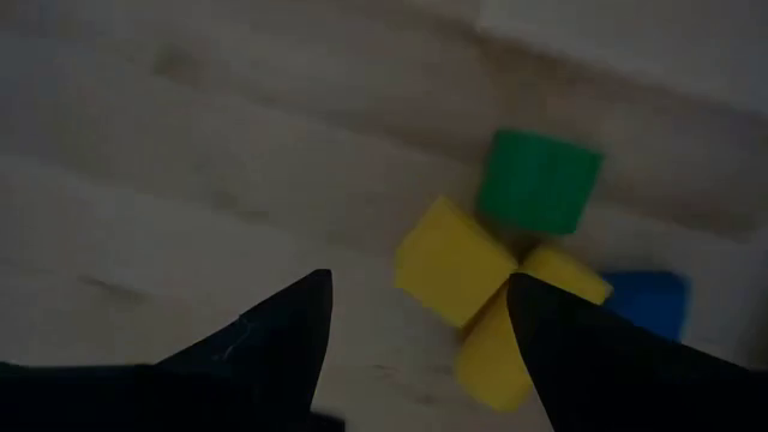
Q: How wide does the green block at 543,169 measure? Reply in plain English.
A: Probably around 0.036 m.
